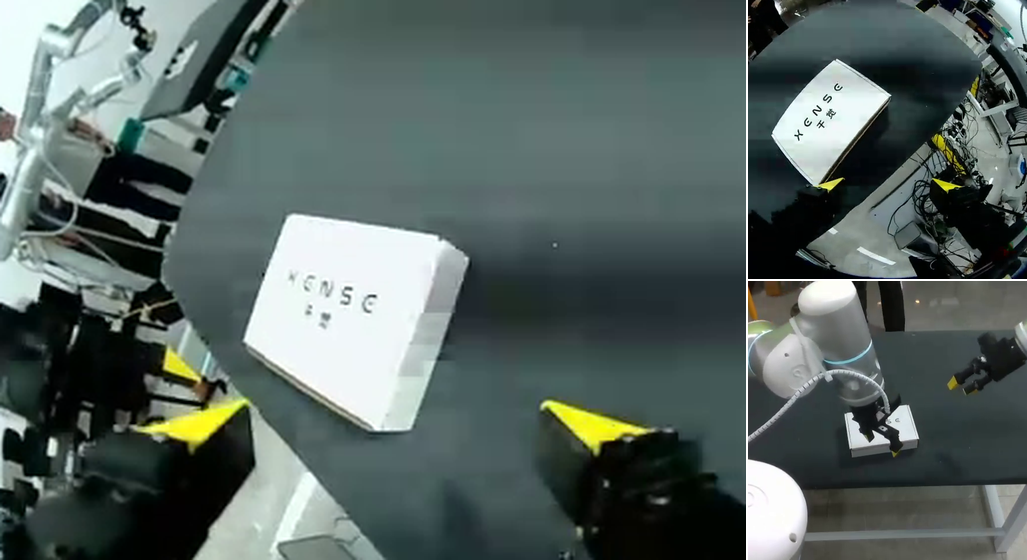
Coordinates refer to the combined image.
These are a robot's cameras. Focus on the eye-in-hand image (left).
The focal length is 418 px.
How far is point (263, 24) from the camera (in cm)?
256.6
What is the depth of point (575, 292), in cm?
25.9
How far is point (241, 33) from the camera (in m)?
1.256
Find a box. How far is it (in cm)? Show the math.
Pixel: (354, 319)
Edges: (320, 401), (383, 225)
Span in pixels = √((383 − 320)² + (401 − 225)²) = 187 px
Actual span ≈ 15.2 cm
Depth = focal length × actual span / span in pixels = 418 × 15.2 / 187 = 34.0 cm
